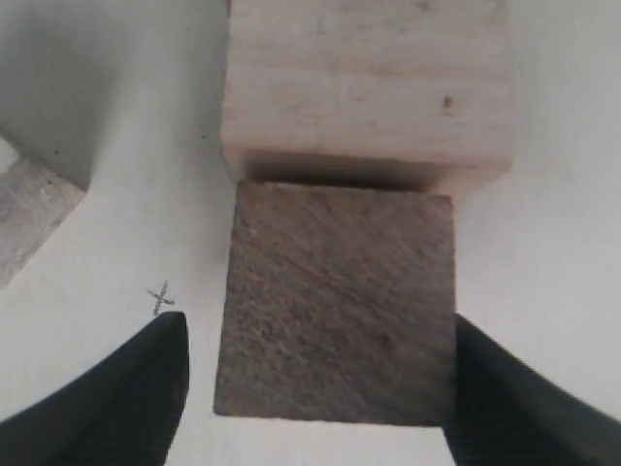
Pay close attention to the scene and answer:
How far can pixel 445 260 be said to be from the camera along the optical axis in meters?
0.099

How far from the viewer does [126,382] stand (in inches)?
3.29

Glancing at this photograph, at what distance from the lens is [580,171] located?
16.2cm

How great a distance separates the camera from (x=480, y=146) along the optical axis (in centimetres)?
9.6

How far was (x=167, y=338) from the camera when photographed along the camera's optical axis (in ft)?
0.333

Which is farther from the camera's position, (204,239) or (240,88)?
(204,239)

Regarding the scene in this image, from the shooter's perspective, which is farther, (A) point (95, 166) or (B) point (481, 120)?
(A) point (95, 166)

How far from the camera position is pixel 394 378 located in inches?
3.67

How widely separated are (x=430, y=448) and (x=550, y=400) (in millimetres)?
75

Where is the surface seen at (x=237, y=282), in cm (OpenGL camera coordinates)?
(-1.4, -1.4, -9.6)

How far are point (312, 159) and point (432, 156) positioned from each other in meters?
0.024

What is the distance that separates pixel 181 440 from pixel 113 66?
0.399ft

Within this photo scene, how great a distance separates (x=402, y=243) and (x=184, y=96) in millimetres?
99

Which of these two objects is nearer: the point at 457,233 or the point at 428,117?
the point at 428,117

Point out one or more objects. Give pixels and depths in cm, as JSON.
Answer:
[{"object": "small pencilled cross", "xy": [162, 298], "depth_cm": 14.9}]

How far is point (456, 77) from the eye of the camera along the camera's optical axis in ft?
0.322

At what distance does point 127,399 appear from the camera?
83mm

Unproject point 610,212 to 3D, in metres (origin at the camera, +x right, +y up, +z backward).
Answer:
(0.100, 0.001, -0.160)
